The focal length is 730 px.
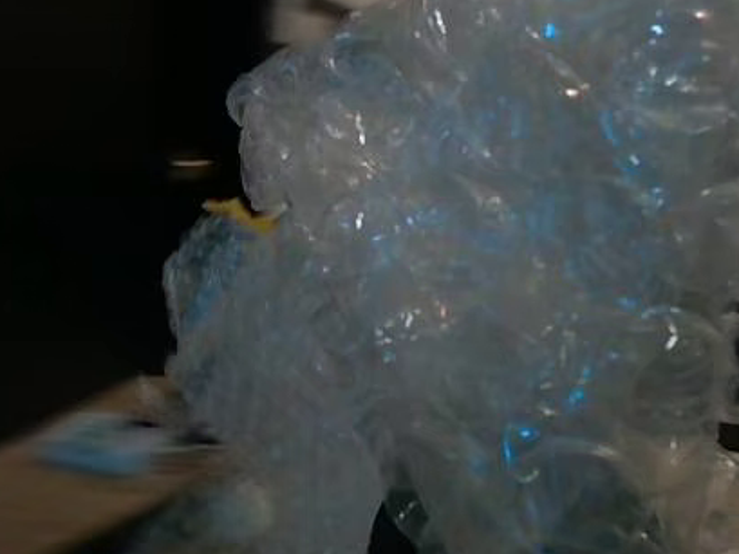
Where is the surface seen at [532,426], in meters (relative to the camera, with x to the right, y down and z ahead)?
(0.017, 0.016, 0.077)

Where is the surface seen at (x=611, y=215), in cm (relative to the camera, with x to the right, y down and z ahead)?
(2.9, -0.7, 8.6)

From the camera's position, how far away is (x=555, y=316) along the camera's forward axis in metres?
0.083

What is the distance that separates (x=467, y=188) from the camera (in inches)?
3.71

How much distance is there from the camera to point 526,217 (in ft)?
0.293

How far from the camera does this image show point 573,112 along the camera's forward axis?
87 millimetres

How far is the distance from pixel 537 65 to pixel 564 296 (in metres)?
0.029

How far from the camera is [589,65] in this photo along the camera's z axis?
87mm

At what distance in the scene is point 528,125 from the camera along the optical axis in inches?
3.57

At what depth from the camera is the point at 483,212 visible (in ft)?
0.302

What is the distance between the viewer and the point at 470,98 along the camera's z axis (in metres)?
0.096

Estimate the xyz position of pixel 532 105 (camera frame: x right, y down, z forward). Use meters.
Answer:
(0.020, -0.021, 0.090)

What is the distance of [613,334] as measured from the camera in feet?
0.265
